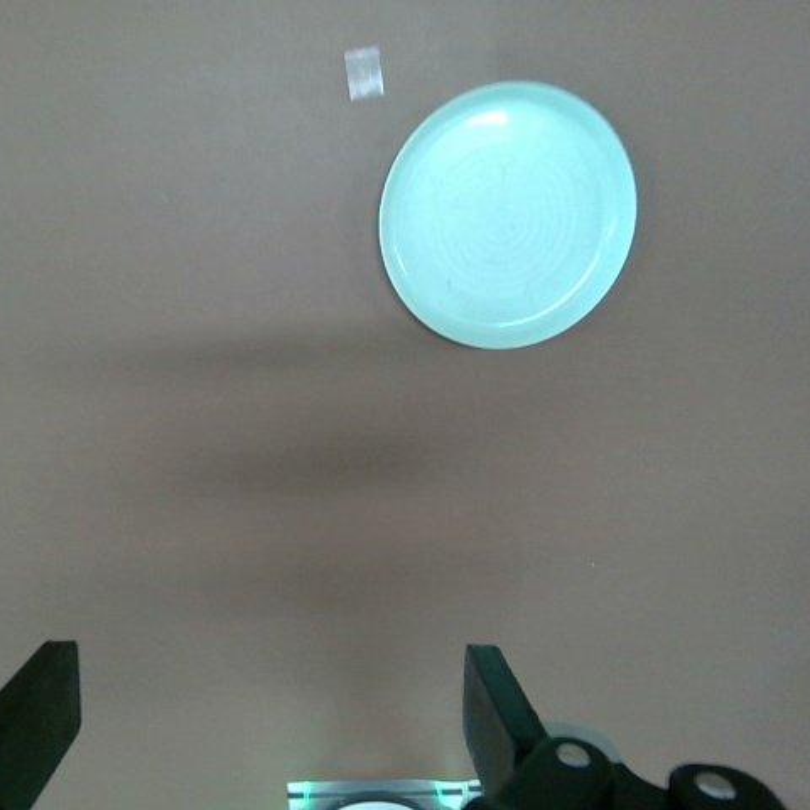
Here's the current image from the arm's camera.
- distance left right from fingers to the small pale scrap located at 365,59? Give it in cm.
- Something like 4.4 cm to the right.
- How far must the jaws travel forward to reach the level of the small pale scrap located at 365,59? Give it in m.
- Roughly 0.313 m ahead of the tips.
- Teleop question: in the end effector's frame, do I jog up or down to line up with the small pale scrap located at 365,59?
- The gripper should go up.
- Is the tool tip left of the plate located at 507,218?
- yes
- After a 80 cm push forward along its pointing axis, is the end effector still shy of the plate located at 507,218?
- no
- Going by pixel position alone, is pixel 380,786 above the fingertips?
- No.
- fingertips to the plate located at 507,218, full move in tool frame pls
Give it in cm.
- Go 15.0 cm to the right, 17.6 cm up and 33.4 cm forward.
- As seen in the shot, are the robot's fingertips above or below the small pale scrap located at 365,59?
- In the shot, the robot's fingertips are below the small pale scrap located at 365,59.
